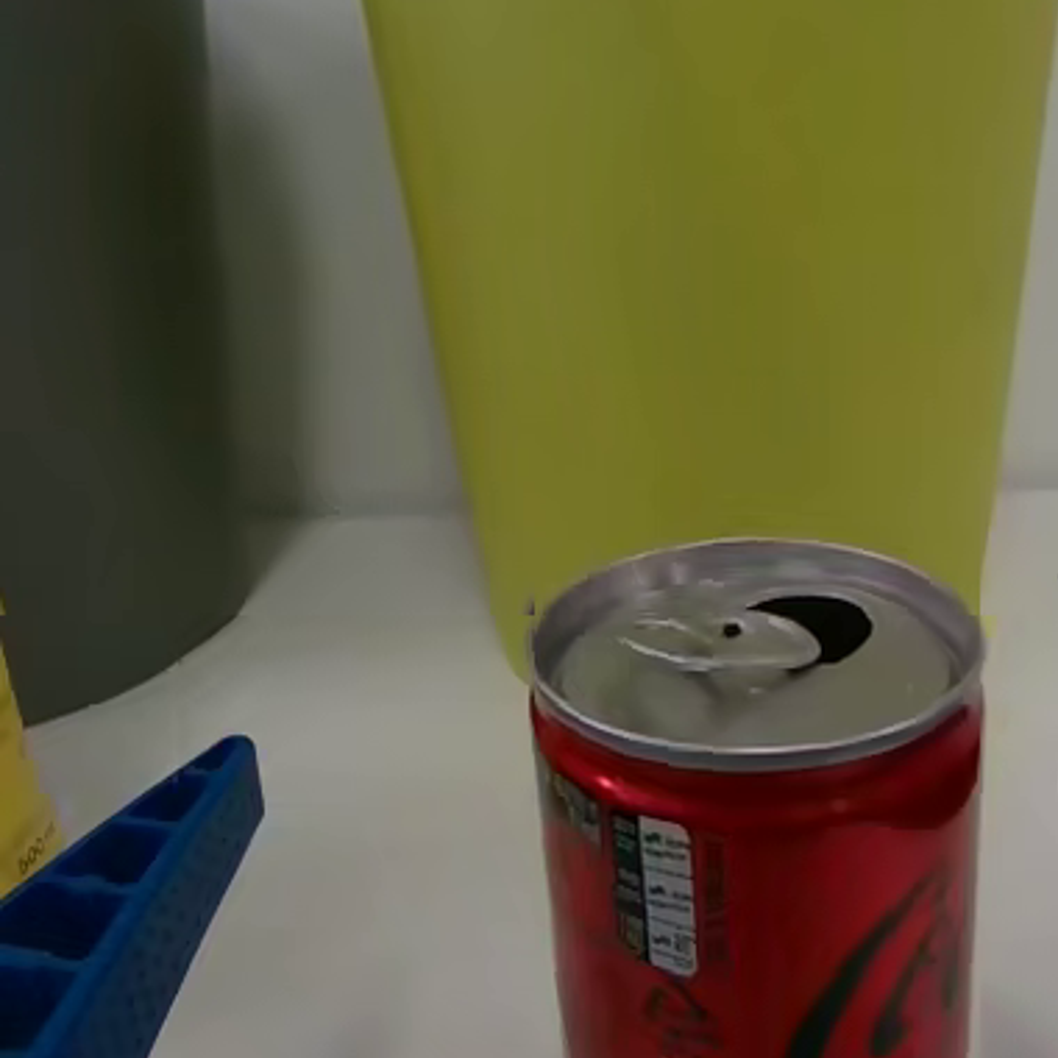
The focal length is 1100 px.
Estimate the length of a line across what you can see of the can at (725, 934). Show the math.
Physical size ≈ 4.7 cm
Edge pixels: (555, 934), (973, 934)
Size in the image = 973 − 555 = 418 px
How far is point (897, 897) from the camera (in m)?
0.109
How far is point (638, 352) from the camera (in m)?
0.257
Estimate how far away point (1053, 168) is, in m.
0.410
